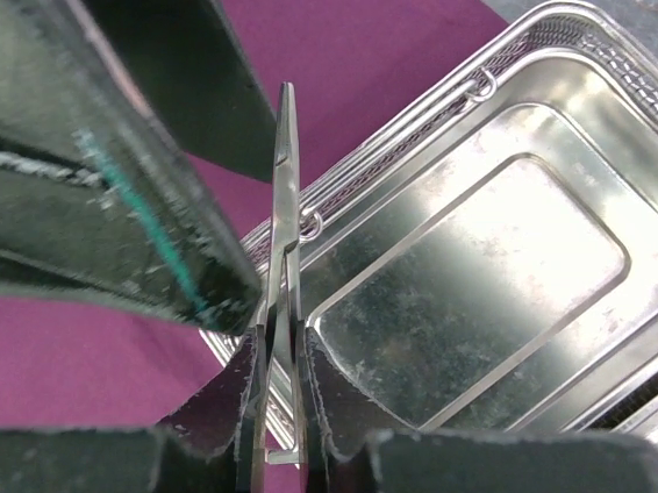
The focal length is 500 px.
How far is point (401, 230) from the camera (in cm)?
29.9
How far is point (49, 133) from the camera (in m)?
0.073
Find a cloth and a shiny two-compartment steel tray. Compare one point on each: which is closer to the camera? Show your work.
Cloth: at (1, 363), depth ≈ 32.4 cm
Shiny two-compartment steel tray: at (542, 244), depth ≈ 28.8 cm
Compare the depths: 28.8 < 32.4
Closer: shiny two-compartment steel tray
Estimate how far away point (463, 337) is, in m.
0.286
